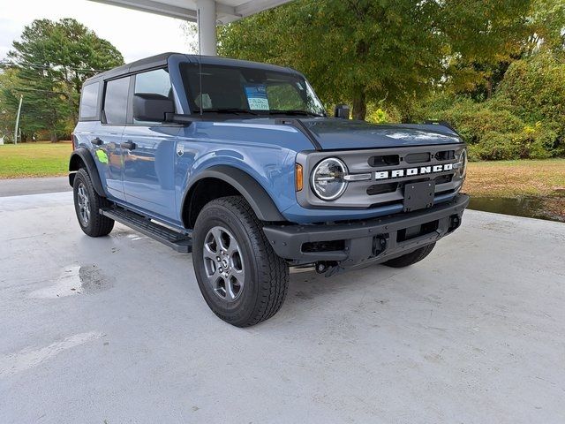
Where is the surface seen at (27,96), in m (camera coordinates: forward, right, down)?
(35.69, -23.24, -10.51)

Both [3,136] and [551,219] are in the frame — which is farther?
[3,136]

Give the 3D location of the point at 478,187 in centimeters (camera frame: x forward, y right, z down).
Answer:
(931, 468, -58)

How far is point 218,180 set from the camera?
8.93 ft

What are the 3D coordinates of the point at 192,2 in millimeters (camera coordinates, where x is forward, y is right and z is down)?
(6973, -1598, -3739)

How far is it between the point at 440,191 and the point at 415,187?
1.39ft

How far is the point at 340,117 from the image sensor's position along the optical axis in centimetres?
369

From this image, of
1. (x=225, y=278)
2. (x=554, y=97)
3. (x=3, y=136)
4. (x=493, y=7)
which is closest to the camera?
(x=225, y=278)

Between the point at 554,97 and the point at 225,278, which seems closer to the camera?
the point at 225,278

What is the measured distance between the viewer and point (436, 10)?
6.07m

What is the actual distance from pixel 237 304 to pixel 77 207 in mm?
3470

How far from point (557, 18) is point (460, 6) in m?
13.4

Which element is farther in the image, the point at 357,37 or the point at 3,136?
the point at 3,136

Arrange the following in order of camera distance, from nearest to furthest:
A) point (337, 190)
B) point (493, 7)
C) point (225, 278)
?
point (337, 190) → point (225, 278) → point (493, 7)

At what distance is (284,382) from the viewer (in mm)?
2004

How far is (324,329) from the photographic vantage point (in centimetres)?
252

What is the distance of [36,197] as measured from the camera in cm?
761

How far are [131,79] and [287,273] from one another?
101 inches

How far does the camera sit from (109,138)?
3.94 metres

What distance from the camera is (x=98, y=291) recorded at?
3.14m

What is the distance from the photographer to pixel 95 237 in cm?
473

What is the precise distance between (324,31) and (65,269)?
5.19 meters

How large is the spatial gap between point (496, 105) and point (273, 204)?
58.0 ft
